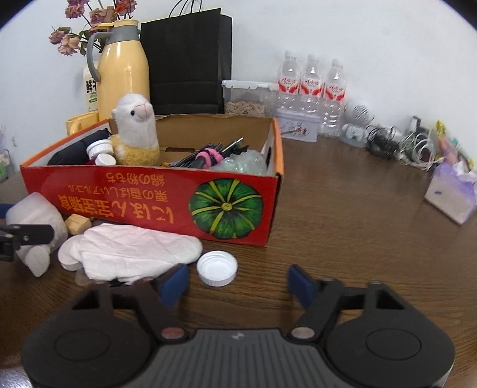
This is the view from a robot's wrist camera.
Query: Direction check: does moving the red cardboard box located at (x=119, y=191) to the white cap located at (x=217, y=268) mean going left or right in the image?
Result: right
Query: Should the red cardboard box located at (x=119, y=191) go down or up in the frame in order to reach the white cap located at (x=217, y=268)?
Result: down
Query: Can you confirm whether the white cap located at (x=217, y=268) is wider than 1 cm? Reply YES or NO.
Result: YES
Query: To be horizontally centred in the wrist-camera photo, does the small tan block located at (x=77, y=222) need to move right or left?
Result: right
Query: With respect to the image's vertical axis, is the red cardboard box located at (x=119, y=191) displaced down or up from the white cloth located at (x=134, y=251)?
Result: up
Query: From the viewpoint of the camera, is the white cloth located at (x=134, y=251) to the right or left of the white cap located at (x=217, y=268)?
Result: left
